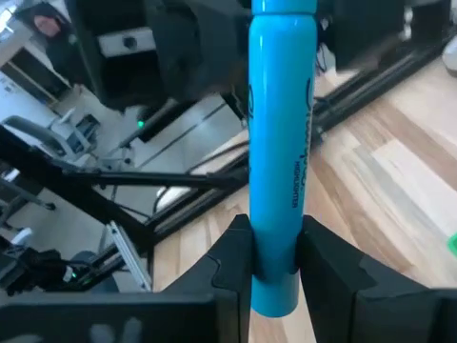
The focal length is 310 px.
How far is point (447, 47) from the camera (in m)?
0.49
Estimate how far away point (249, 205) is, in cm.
9.3
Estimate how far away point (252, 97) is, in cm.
7.9
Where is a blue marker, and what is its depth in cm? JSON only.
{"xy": [283, 42], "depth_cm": 7.0}
